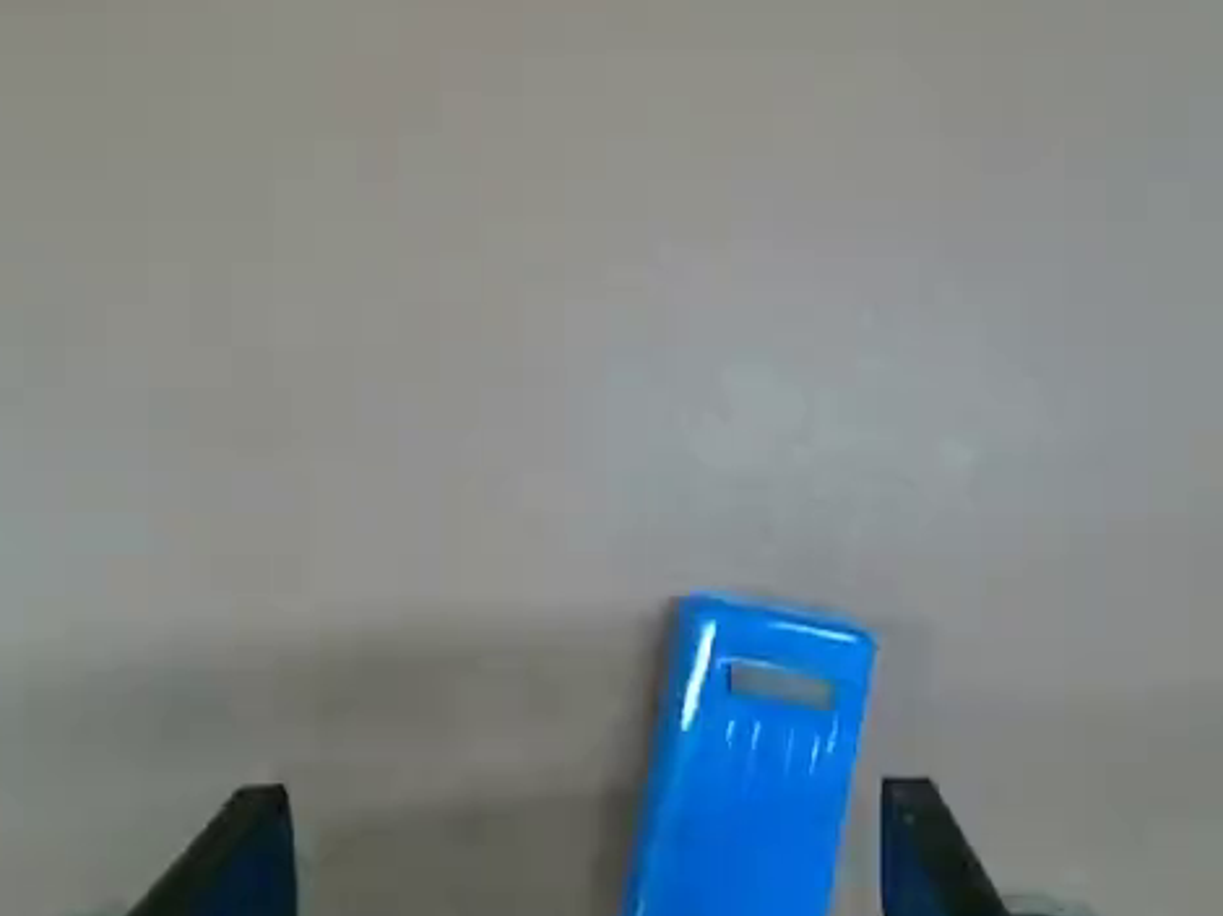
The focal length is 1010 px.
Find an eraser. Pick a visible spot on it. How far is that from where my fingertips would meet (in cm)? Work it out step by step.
Where the fingertips would meet: at (596, 787), depth ~ 15.6 cm
Eraser: at (742, 813), depth ~ 27.0 cm
Forward = object depth - fingertip depth = 27.0 - 15.6 = 11.4 cm
Right of the fingertips ~ 3.3 cm
Down from the fingertips ~ 4.7 cm
Total distance = sqrt(forward**2 + right**2 + down**2) = sqrt(11.4**2 + 3.3**2 + 4.7**2) = 12.8 cm
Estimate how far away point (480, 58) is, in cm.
32.0
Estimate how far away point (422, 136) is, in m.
0.317
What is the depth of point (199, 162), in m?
0.313
